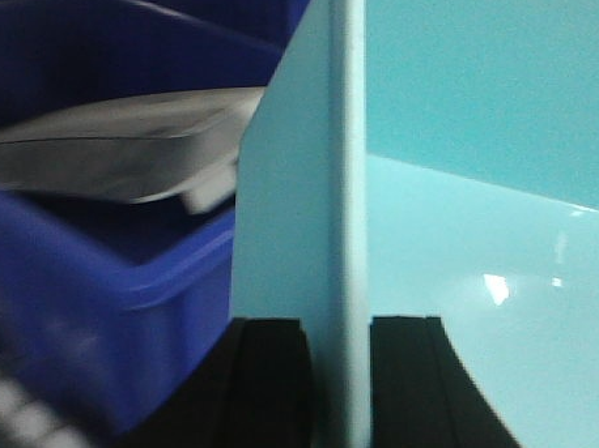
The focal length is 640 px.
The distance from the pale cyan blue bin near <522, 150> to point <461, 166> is 0.024 m.
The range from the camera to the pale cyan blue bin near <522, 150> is 0.244 m.
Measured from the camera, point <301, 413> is 0.088 m away.
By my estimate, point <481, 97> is 0.224 m from the camera.
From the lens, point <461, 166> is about 0.248 m away.
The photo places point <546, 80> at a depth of 0.222 m.
